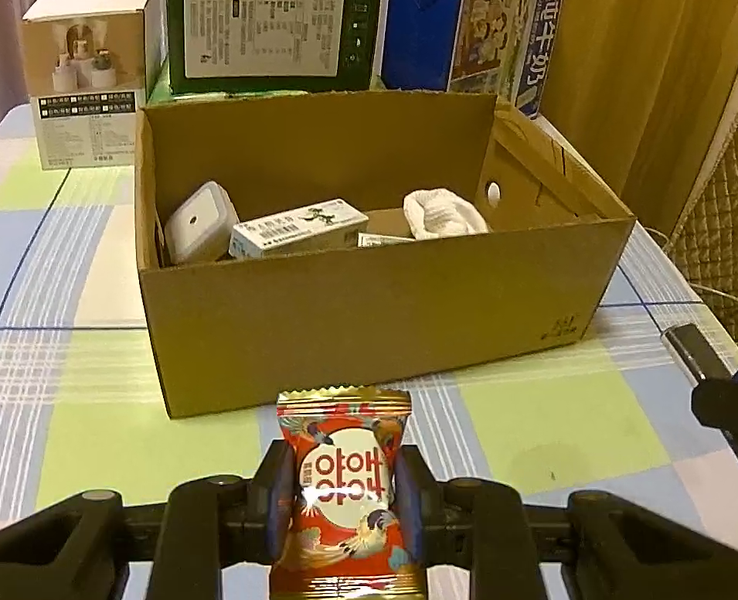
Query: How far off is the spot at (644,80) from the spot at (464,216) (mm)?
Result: roughly 659 mm
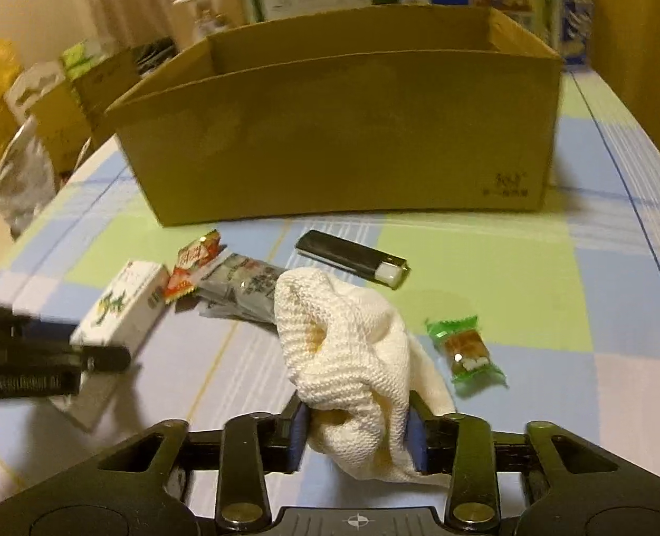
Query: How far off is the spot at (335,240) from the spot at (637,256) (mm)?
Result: roughly 235 mm
